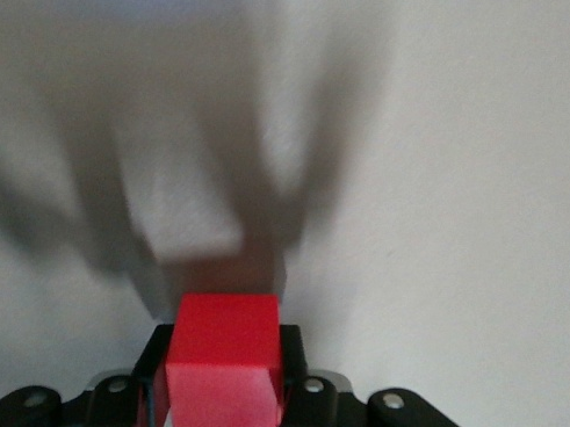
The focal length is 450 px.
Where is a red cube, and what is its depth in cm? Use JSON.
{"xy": [223, 366], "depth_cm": 12.8}
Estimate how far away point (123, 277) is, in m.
0.16
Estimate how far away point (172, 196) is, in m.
0.14
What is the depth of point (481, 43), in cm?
12.5
